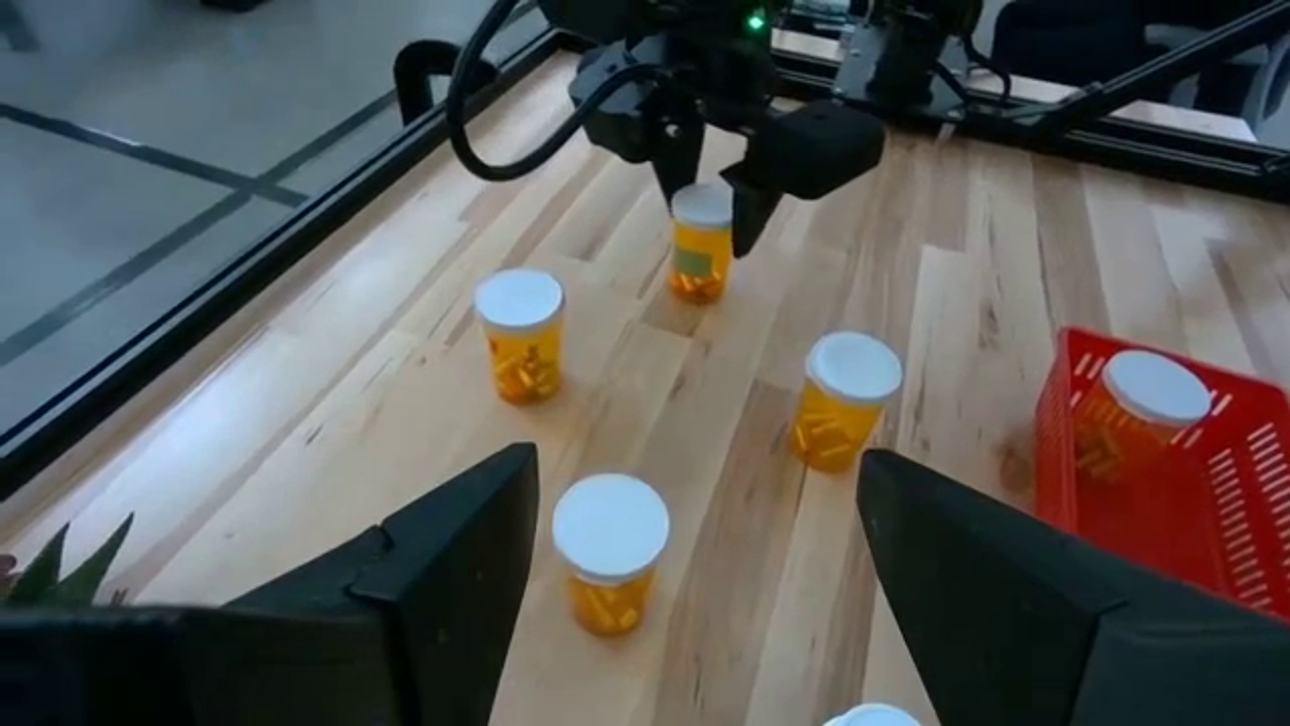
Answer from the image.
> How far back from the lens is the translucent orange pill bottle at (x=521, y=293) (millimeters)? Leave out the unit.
336
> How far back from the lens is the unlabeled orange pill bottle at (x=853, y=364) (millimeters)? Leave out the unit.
317
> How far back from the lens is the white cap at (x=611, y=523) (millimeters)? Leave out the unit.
249
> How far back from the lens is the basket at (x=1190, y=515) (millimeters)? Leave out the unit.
344
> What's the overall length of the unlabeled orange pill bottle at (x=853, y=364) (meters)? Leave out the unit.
0.073
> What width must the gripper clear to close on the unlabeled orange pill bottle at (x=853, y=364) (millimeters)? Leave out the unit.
38
